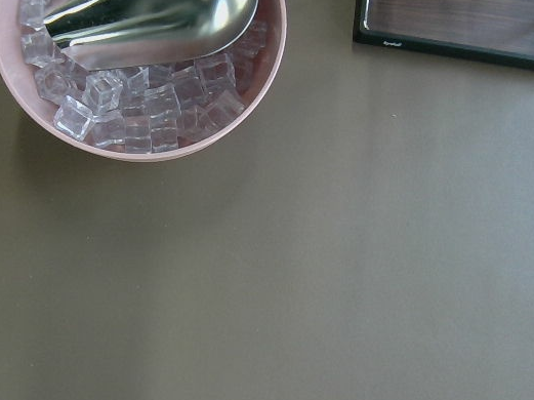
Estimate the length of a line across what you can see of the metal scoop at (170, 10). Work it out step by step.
Real size ~ 14.8 cm
Endpoints: (45, 23), (256, 2)
Apparent size = sqrt((256 - 45)**2 + (23 - 2)**2) = 212 px
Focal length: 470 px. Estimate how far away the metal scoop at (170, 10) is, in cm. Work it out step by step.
Depth = focal length * real size / apparent size = 470 * 14.8 / 212 = 32.8 cm
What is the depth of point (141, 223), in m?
0.395
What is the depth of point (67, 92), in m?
0.352
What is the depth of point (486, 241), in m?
0.408
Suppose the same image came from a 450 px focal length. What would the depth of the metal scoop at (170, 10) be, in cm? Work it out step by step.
Depth = focal length * real size / apparent size = 450 * 14.8 / 212 = 31.4 cm
